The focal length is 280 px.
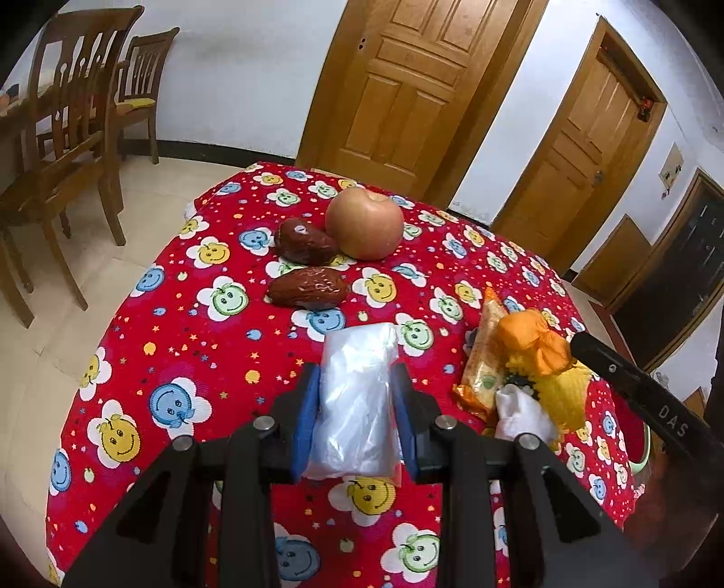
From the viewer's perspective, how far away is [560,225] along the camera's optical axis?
6.099ft

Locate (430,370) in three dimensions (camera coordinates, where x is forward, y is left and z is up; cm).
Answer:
(19.8, -5.3, -5.3)

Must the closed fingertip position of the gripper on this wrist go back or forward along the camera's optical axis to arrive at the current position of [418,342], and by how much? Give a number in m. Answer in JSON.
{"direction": "forward", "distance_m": 0.081}

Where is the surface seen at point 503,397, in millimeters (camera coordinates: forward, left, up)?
(170, -103, -70)

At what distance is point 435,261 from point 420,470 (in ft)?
0.862

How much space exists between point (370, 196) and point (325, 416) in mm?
199

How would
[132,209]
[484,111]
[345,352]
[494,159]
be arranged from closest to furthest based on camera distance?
[345,352] → [132,209] → [484,111] → [494,159]

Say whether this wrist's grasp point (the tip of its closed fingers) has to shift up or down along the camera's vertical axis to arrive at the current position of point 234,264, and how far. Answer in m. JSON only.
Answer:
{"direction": "up", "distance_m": 0.063}

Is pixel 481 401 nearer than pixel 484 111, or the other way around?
pixel 481 401

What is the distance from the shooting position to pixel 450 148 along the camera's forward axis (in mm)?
1536

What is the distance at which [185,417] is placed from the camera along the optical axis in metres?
0.123

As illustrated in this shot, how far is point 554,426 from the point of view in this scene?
149 millimetres

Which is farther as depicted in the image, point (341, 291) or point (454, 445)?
point (341, 291)

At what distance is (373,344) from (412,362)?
89mm

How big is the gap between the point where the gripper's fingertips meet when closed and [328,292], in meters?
0.080

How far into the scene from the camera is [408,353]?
0.665 ft

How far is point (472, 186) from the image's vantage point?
5.012 feet

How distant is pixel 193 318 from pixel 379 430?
143 mm

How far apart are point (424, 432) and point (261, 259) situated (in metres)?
0.192

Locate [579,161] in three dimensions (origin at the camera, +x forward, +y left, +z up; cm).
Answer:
(142.2, -168.5, 105.2)

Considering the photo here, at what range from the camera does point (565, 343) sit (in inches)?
6.21

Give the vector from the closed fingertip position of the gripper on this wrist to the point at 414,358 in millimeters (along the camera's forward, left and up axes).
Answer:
(71, -42, -9)

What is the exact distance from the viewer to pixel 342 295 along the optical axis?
0.205 meters

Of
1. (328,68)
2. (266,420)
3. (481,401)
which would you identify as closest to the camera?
(266,420)

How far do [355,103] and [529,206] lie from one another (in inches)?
57.98

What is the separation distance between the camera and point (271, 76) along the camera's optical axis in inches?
42.42
